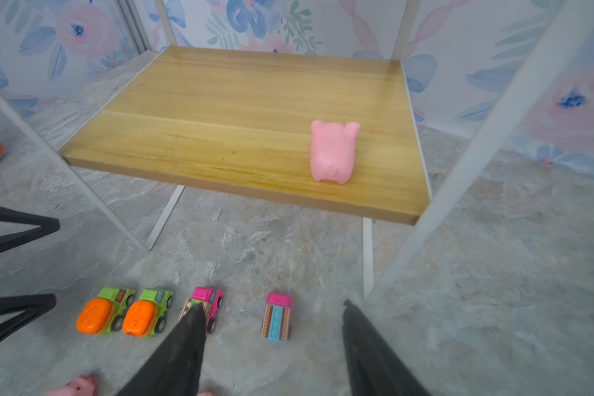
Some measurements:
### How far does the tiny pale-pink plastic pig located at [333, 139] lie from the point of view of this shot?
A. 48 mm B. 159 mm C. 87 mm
B. 159 mm

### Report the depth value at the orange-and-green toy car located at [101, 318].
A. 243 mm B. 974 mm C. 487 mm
A. 243 mm

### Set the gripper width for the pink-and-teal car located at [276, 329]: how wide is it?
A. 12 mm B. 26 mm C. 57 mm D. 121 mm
B. 26 mm

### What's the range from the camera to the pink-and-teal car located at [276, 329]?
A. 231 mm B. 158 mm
A. 231 mm

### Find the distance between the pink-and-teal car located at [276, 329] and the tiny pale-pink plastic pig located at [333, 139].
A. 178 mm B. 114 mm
A. 178 mm

